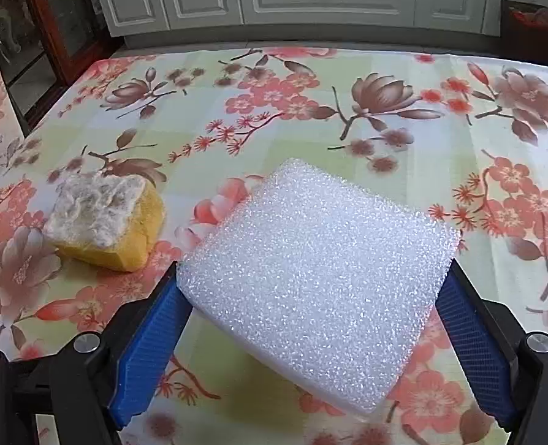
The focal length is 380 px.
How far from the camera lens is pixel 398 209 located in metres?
0.111

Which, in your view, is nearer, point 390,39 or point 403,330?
point 403,330

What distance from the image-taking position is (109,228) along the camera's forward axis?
0.584 ft

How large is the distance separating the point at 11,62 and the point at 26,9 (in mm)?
281

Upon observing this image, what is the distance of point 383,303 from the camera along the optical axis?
9.6cm

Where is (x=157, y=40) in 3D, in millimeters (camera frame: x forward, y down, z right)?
(1636, -862, -594)

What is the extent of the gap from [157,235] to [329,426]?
0.134 m

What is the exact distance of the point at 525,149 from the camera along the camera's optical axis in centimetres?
20.2

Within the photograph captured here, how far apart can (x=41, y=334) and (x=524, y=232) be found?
0.878 ft

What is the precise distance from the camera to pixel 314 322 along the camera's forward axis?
95 millimetres

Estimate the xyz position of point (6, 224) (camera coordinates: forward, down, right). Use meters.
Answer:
(0.233, 0.009, -0.201)

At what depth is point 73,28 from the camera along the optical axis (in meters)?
1.636

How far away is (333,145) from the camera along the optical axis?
228mm

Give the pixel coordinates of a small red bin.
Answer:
(534, 29)

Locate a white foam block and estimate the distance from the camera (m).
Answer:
(322, 275), 0.102 m

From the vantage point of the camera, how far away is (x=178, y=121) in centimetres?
26.8

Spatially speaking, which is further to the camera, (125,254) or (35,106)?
(35,106)

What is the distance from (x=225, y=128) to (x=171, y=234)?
0.293 feet

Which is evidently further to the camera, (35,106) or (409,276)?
(35,106)
